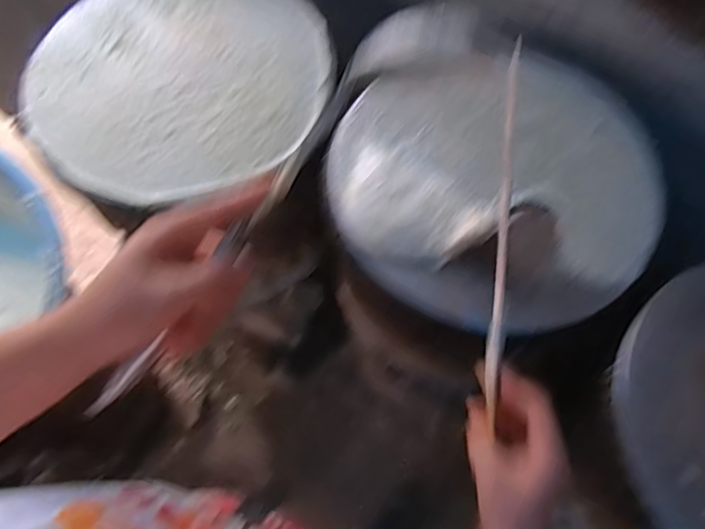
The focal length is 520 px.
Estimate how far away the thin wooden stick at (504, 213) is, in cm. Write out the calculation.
Edges: (519, 37), (489, 424)
True size ≈ 33.1 cm
Size in pixels = √((519 - 489)² + (424 - 37)²) = 388 px
Depth = focal length × true size / size in pixels = 520 × 33.1 / 388 = 44.4 cm
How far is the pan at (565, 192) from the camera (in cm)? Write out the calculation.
Edges: (324, 192), (666, 192)
True size ≈ 38.5 cm
Size in pixels = 666 - 324 = 342 px
Depth = focal length × true size / size in pixels = 520 × 38.5 / 342 = 58.5 cm
